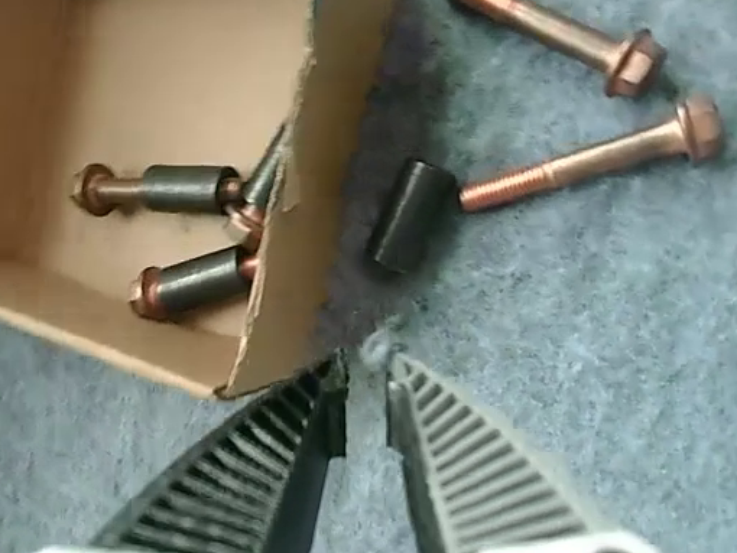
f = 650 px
proximity winner the loose sleeve at pixel <408, 212> vs the point at <278, 451> = The point at <278, 451>
sensor-to-bolt at pixel <588, 165> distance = 0.187 meters
the point at <364, 91> vs the point at <633, 74> nearer camera = The point at <633, 74>
depth at the point at <244, 55> = 0.248 meters
the bolt at pixel <588, 165> to the loose sleeve at pixel <408, 212> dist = 0.055 meters
distance from the point at <633, 74> to the point at <192, 137> = 0.162 meters
the point at <603, 150>-to-point at <192, 137> depth gap = 0.072 meters
